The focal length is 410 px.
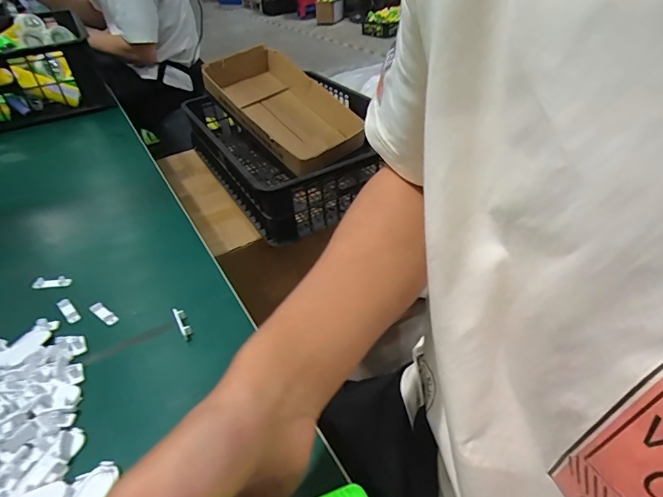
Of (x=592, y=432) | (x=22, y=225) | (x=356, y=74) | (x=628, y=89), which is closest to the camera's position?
(x=628, y=89)

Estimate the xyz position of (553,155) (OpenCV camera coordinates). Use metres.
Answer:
(0.094, -0.039, 0.172)

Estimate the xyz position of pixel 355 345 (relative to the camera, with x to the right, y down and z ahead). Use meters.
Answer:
(0.014, 0.058, 0.243)

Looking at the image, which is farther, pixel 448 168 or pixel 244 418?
pixel 448 168

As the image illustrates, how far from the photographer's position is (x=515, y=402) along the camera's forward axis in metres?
0.24

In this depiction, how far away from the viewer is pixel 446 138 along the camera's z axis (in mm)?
203

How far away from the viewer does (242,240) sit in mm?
820

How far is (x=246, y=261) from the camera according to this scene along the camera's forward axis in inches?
38.02

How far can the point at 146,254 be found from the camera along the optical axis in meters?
0.46

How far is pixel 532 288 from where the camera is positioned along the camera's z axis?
0.665ft

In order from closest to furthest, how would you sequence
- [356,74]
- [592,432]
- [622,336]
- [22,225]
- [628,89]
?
[628,89] < [622,336] < [592,432] < [22,225] < [356,74]

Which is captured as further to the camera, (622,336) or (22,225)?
(22,225)

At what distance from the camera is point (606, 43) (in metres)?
0.15

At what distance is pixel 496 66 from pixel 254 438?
7.80 inches

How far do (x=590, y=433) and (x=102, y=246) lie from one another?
19.23 inches

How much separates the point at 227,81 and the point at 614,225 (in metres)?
1.11

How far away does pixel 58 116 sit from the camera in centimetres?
82.0

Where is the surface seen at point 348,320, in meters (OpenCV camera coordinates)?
(0.010, 0.042, 0.237)

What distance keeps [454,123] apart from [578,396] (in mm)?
144

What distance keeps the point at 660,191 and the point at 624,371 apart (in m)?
0.08

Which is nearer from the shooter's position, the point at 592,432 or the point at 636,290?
the point at 636,290

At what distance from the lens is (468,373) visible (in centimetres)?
23.7

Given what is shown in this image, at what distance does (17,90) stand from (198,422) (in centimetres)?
89.1
